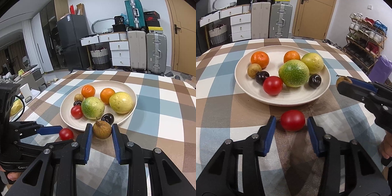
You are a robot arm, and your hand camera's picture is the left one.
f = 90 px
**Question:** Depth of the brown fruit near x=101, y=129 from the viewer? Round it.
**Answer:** The z-distance from the camera to the brown fruit near x=101, y=129 is 12 centimeters.

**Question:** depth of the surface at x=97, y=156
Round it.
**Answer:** The surface at x=97, y=156 sits 15 centimeters from the camera.

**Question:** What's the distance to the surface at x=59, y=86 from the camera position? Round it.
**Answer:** The surface at x=59, y=86 lies at roughly 46 centimeters from the camera.

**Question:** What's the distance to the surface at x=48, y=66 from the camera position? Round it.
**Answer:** In camera coordinates, the surface at x=48, y=66 has a depth of 300 centimeters.

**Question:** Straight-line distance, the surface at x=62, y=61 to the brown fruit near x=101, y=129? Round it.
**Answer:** The distance separating the surface at x=62, y=61 and the brown fruit near x=101, y=129 is roughly 298 centimeters.

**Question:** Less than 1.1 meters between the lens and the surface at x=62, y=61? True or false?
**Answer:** False

